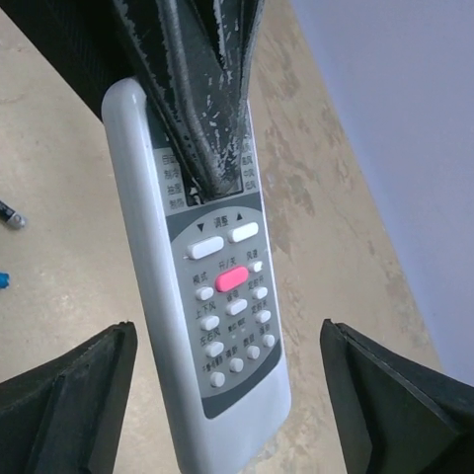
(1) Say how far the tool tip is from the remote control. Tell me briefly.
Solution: 3.3 centimetres.
